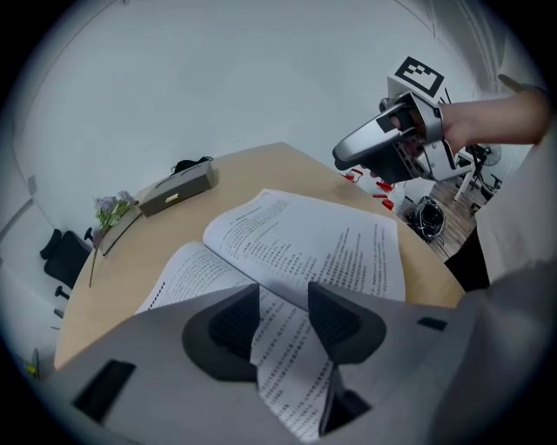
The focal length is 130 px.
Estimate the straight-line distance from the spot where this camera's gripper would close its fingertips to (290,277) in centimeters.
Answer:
2.4

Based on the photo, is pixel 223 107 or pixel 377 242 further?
pixel 223 107

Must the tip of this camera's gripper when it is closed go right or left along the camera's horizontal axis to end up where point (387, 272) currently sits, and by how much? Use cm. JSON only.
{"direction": "right", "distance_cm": 11.5}

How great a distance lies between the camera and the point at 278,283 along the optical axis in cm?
13.0

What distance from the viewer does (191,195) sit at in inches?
13.09

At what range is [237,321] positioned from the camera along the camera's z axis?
0.064m

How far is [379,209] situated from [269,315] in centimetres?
24.6

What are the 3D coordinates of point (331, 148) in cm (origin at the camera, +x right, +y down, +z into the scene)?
(33.8, -50.0, 79.3)

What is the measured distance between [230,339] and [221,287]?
8.3 cm

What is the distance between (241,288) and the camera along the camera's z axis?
8.3 cm

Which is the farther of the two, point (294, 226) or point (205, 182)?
point (205, 182)

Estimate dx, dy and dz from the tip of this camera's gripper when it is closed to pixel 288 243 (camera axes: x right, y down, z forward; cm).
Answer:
(0.1, -2.5, 5.7)

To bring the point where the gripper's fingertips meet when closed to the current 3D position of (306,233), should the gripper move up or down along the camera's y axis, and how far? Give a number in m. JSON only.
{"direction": "up", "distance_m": 0.037}

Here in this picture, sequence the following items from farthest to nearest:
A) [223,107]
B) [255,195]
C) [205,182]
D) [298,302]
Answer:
[223,107]
[205,182]
[255,195]
[298,302]

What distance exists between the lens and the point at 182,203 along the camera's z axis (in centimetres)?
31.7

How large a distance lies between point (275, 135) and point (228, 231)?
707 millimetres

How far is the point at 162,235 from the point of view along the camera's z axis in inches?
9.08

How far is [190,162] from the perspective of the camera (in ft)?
1.986

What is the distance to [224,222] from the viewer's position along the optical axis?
20.6 centimetres

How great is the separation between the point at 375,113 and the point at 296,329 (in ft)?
4.060

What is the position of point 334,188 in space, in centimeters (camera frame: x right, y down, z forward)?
(11.8, -7.4, 27.5)

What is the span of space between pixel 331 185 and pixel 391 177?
0.458 ft

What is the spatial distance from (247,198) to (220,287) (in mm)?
197

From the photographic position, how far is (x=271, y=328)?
0.097m

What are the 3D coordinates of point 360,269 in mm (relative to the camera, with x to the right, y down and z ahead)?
(88, 54, 128)

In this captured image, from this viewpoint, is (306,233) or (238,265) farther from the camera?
(306,233)

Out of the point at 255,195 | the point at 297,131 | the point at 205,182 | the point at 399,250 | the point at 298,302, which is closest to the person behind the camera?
the point at 298,302
